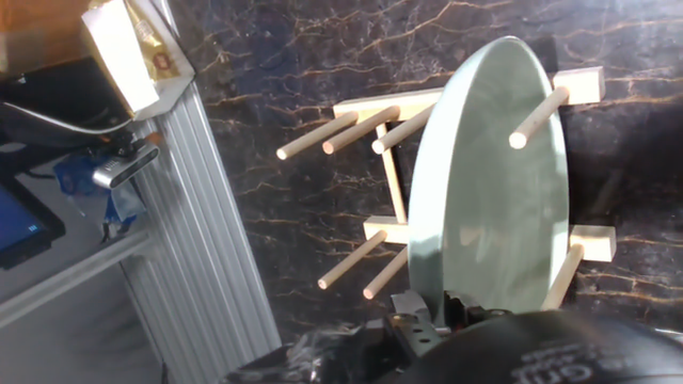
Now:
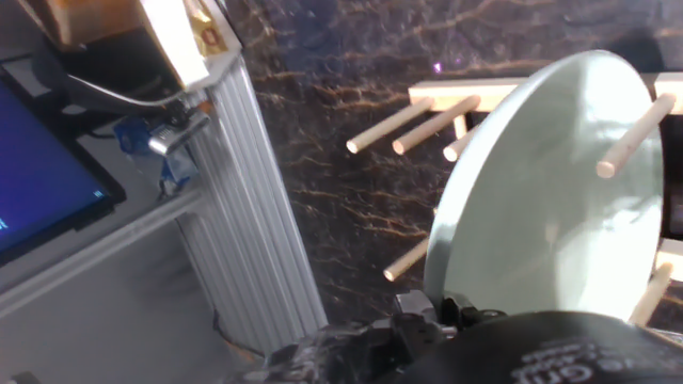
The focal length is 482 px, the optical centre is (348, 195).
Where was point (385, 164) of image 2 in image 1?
[347, 183]
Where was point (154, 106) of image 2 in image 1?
[100, 134]
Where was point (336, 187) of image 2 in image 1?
[296, 212]
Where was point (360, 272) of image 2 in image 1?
[323, 303]
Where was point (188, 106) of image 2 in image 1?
[136, 138]
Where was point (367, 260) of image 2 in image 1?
[331, 289]
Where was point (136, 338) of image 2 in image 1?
out of view
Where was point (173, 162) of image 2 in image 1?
[118, 200]
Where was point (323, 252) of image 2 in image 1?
[283, 285]
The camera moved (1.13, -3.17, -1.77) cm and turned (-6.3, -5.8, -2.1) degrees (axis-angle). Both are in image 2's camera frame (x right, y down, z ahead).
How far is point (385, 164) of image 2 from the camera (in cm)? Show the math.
In image 1: (347, 183)
Lens distortion: small
Without the rotation = (347, 183) rotated by (6.3, 5.8, 2.1) degrees = (398, 130)
Disparity in y = 130 - 164 = -34 px
Pixels from centre = 130 - 195 = -65 px
Depth = (focal length * move down - pixels from centre * move ahead) / disparity = (482 * (-3.17) - (-65) * (-1.77)) / (-34) = (-1527.94 - 115.05) / (-34) = -1642.99 / (-34) = 48.3 cm
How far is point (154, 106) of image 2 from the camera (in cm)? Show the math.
In image 1: (100, 134)
Lens distortion: small
Without the rotation = (100, 134) rotated by (6.3, 5.8, 2.1) degrees = (158, 75)
Disparity in y = 75 - 106 = -31 px
Pixels from centre = 75 - 195 = -120 px
Depth = (focal length * move down - pixels from centre * move ahead) / disparity = (482 * (-3.17) - (-120) * (-1.77)) / (-31) = (-1527.94 - 212.4) / (-31) = -1740.34 / (-31) = 56.1 cm
